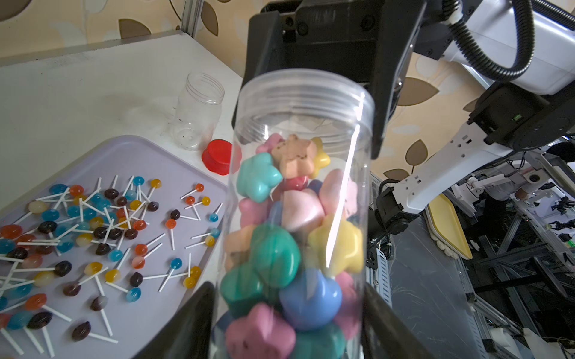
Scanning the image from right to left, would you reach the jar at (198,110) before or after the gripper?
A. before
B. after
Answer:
B. after
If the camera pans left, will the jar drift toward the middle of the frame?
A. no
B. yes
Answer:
B. yes
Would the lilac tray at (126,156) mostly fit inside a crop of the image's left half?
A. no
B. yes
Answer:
B. yes
